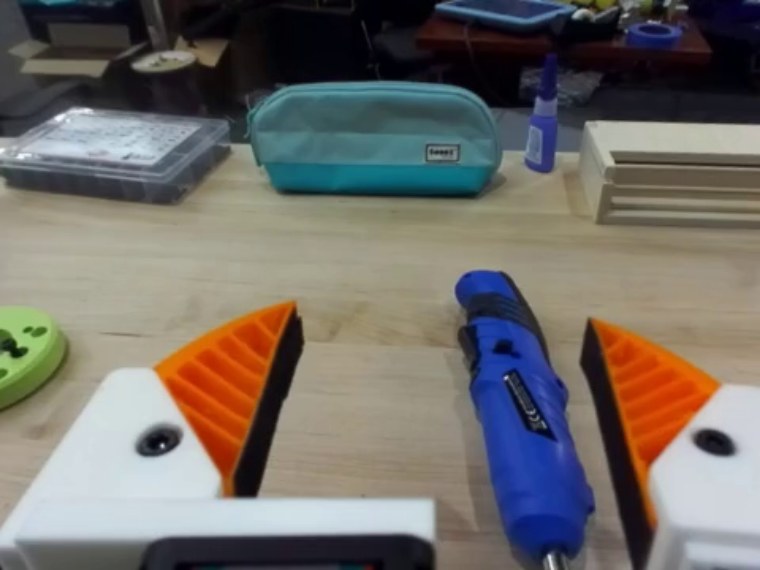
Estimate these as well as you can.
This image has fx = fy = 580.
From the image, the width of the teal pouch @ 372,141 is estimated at 0.10 m.
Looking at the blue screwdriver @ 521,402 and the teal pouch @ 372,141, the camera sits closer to the blue screwdriver.
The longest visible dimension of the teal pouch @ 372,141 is 0.24 m.
